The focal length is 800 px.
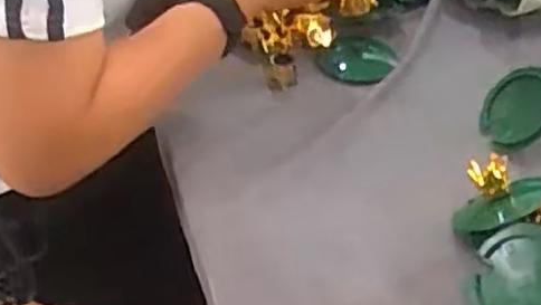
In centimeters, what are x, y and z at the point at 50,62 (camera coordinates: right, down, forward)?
(-14.8, -6.1, 53.6)

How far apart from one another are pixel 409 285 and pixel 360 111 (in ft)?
0.674

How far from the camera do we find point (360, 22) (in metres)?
0.808

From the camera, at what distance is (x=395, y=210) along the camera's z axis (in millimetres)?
608

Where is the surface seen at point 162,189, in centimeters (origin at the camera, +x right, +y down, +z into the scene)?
(-9.1, 3.1, 67.0)

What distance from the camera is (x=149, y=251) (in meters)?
0.733

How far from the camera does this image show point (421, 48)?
80.5 cm

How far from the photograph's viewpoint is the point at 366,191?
629 mm

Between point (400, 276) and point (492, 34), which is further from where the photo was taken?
point (492, 34)

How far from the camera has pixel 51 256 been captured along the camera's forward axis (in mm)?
736

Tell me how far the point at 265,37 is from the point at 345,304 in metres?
0.342

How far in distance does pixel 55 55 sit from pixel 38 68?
14 millimetres

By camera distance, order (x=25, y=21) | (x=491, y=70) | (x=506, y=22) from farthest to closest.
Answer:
(x=506, y=22) > (x=491, y=70) > (x=25, y=21)

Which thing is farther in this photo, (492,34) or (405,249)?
(492,34)

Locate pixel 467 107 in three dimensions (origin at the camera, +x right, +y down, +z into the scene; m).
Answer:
(0.173, -0.039, 0.695)

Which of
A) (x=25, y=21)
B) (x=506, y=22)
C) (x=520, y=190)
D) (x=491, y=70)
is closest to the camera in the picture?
(x=25, y=21)

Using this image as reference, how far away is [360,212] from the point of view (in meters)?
0.610

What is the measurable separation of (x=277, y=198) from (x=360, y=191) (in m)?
0.066

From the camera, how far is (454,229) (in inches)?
22.95

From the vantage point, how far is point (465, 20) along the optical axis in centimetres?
85.3

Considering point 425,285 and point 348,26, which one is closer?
point 425,285

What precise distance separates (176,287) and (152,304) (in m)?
0.043

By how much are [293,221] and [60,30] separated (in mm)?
218
